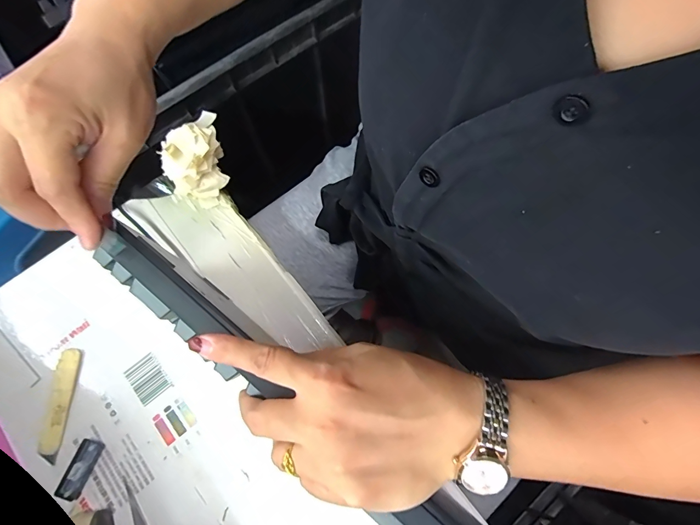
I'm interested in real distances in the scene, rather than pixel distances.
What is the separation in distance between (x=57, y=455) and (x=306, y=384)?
310 millimetres

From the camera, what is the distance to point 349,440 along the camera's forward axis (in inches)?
7.33

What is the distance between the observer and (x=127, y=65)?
0.712 feet

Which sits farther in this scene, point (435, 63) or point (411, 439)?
point (411, 439)

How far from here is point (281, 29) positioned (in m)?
0.416

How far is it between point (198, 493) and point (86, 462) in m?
0.106

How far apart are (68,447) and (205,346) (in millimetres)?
249

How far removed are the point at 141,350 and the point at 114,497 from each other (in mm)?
130

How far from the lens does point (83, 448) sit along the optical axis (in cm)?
33.0

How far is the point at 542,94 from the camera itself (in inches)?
5.46

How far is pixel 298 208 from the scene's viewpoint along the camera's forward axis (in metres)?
0.462

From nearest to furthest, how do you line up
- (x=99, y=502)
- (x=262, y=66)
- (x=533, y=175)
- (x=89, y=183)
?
1. (x=533, y=175)
2. (x=89, y=183)
3. (x=99, y=502)
4. (x=262, y=66)

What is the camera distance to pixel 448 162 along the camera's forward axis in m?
0.179

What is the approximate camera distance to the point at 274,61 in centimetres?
45.2

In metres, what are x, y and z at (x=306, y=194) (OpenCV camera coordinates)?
(-0.056, -0.089, 0.470)

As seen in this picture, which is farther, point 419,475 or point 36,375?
point 36,375

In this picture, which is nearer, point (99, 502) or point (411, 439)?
point (411, 439)

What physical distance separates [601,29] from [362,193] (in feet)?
0.760

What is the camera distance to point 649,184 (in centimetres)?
13.2

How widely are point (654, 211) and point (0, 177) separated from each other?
0.302 metres

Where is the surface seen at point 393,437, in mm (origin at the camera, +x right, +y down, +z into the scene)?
(23, 93, 190)

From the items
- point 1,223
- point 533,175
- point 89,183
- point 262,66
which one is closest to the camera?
point 533,175

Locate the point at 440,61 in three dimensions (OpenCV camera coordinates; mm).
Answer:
(42, -94, 168)
